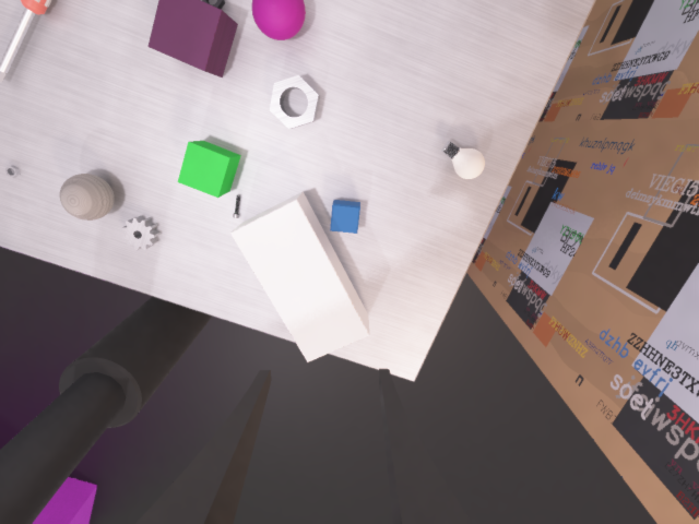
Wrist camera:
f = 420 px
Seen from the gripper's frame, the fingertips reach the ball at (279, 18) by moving 0.046 m to the left, 0.166 m up and 0.235 m forward.
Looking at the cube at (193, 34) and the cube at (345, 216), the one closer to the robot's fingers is the cube at (345, 216).
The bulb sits 0.280 m from the gripper's fingertips.
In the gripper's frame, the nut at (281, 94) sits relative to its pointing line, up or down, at 0.113 m up.
